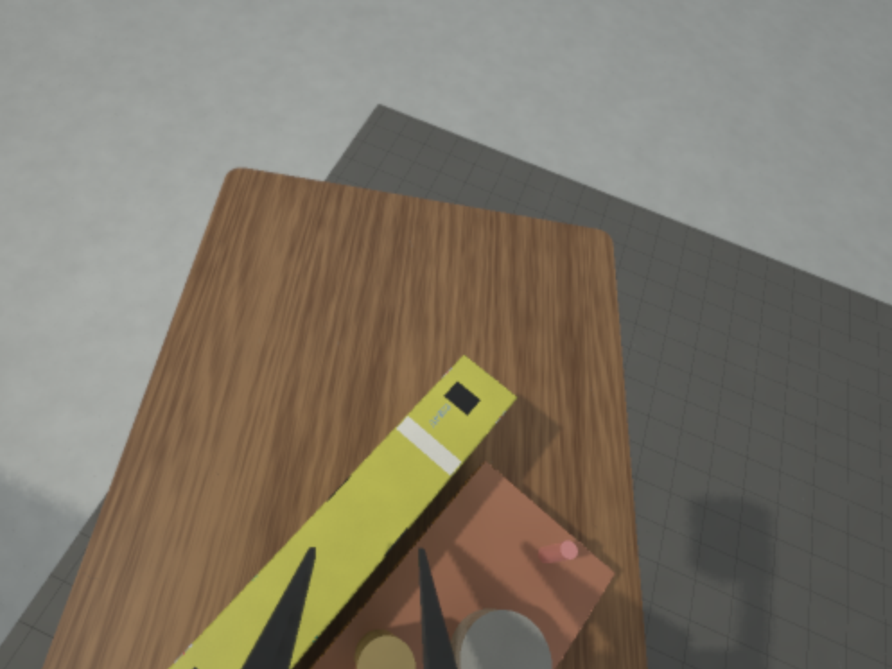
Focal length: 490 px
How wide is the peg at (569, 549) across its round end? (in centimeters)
1

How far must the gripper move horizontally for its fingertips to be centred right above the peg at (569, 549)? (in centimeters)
10

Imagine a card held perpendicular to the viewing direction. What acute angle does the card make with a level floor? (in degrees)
32

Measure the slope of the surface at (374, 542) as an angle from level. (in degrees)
0

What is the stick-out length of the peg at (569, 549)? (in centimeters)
3

